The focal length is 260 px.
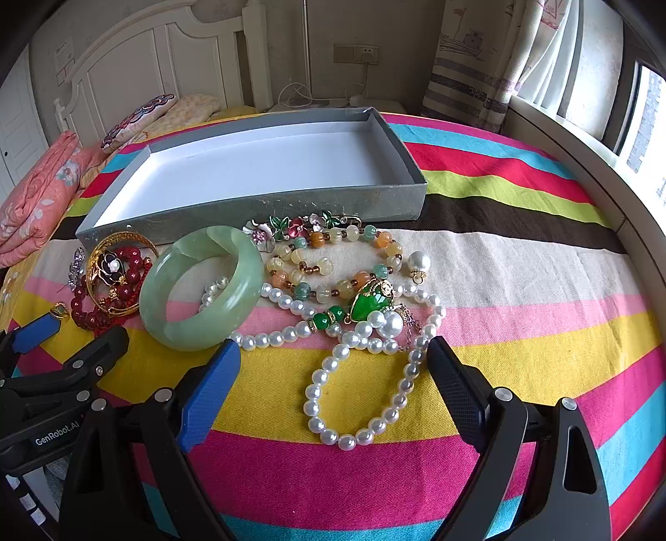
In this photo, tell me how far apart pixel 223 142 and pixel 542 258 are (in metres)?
0.347

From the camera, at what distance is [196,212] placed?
0.492ft

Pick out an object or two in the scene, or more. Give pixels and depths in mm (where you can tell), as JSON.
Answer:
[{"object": "pearl necklace", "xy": [358, 374]}, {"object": "coloured bead bracelet", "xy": [326, 263]}, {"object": "green jade bangle", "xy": [200, 287]}, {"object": "window ledge", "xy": [582, 154]}, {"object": "green pendant", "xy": [370, 304], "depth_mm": 123}]

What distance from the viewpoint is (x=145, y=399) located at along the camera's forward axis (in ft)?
0.323

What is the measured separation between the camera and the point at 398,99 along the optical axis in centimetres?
86.4

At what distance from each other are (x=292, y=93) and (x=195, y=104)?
0.402 metres

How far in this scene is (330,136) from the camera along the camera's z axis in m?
0.260

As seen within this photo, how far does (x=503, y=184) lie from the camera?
0.210 m

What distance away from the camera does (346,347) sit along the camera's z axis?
11.6 centimetres

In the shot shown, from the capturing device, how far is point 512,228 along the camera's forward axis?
0.569 feet

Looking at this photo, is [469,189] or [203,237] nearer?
[203,237]

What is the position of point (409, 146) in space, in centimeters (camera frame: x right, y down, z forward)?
(8.5, -14.6, 25.6)

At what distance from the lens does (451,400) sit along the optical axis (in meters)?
0.082

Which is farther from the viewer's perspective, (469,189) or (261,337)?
(469,189)

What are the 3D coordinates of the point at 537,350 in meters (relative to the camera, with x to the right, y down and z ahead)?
(0.121, 0.045, 0.112)

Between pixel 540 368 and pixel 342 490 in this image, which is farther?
pixel 540 368

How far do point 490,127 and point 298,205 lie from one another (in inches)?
22.15

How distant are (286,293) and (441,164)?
20.7 centimetres
